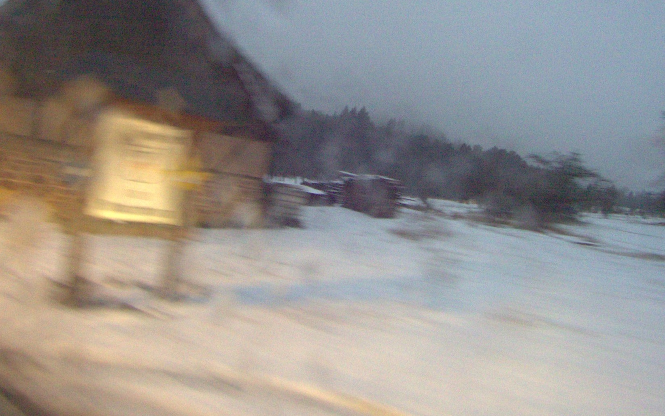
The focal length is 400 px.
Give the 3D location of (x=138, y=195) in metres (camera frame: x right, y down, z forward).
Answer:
(-2.44, -0.15, 5.05)

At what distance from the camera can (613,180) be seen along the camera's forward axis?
109 ft

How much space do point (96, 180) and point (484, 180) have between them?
1003 inches

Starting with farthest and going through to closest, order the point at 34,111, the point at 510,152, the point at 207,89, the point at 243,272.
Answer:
the point at 510,152 → the point at 34,111 → the point at 243,272 → the point at 207,89

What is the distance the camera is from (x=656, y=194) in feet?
159

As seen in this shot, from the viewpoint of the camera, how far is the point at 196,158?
17.3 ft

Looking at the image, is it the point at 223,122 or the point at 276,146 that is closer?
the point at 223,122

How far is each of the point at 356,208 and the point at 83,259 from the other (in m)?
18.6

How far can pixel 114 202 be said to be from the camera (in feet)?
16.1

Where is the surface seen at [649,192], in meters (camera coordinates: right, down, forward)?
(39.36, -1.89, 49.22)

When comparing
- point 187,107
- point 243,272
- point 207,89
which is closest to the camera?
point 187,107

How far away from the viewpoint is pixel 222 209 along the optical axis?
40.2ft

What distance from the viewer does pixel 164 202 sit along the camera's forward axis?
17.2 ft

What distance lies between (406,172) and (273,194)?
8172 mm

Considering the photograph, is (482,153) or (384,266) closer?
(384,266)

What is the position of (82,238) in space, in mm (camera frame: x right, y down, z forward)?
(-2892, 338, 4658)

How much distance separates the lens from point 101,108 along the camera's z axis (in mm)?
4623

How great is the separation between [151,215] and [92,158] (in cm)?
94

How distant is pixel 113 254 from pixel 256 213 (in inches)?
217

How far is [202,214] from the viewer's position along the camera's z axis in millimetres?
12128

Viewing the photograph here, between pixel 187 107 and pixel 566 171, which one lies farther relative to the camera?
pixel 566 171

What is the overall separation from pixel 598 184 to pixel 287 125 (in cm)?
3189

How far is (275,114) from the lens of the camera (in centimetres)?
1343
